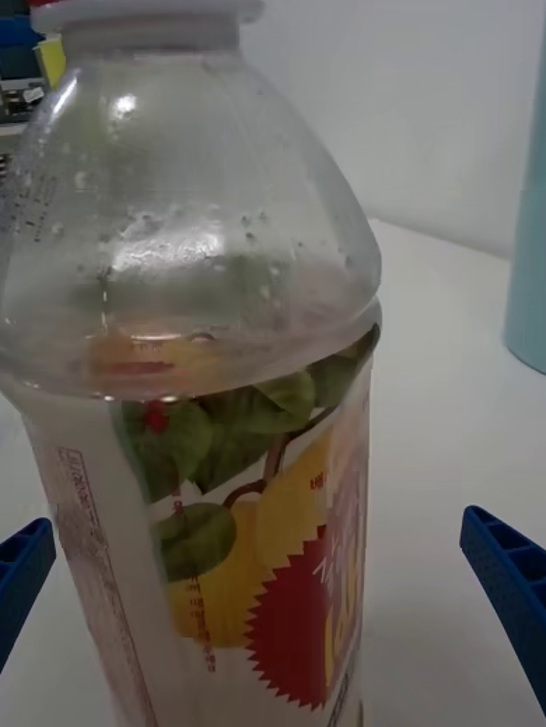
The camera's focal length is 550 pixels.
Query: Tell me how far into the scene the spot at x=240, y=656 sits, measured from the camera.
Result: About 9.7 centimetres from the camera.
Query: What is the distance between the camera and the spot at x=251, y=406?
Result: That's 7.7 centimetres.
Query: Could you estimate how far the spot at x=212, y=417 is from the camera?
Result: The camera is 7.5 centimetres from the spot at x=212, y=417.
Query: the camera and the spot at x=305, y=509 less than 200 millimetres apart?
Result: yes
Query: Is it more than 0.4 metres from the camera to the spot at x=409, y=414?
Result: no
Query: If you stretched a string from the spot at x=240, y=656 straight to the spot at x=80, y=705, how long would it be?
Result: About 11.3 centimetres.
